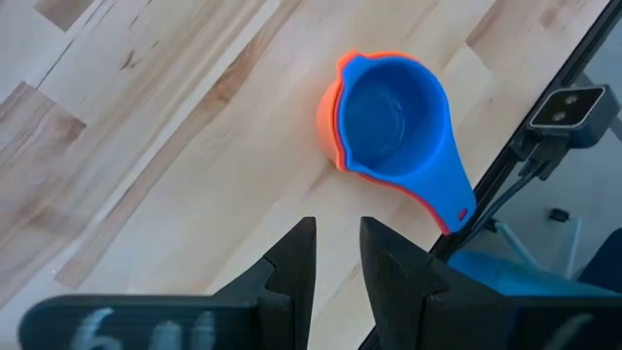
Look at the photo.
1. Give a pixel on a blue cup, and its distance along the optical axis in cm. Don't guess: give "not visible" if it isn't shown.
(x=397, y=122), 24.2 cm
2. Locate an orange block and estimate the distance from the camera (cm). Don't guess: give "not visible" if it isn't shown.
not visible
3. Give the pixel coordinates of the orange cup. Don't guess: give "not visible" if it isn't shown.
(x=330, y=116)
